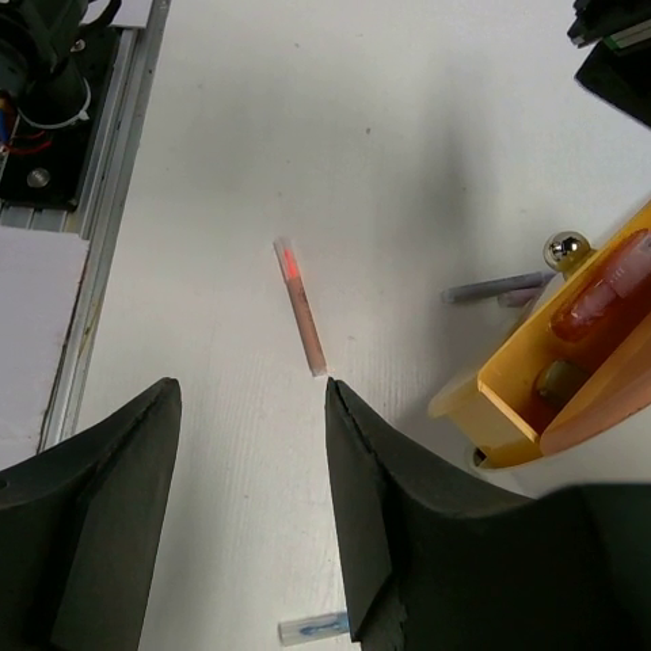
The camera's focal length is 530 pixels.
Prompt: If this photo were rotated 180 degrees, would the translucent orange tube at <606, 292> end up right of centre?
Response: no

Prompt: Scanning sideways across the image, starting from which edge, left or right, would the translucent orange tube at <606, 292> turn up sooner?
Response: right

Prompt: If the camera panned left, would the small shiny metal knob at <567, 251>'s distance from the centre of the view grow?
Response: yes

